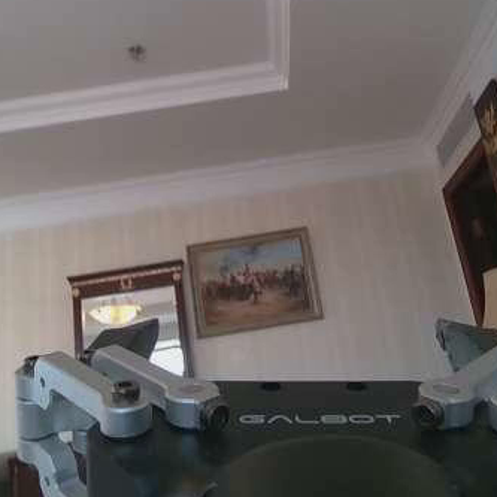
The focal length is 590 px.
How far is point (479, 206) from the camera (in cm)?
349.2
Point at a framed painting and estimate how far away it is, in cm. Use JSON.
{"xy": [255, 281], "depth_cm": 372.5}
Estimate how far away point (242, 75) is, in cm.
307.3
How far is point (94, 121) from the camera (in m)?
3.115
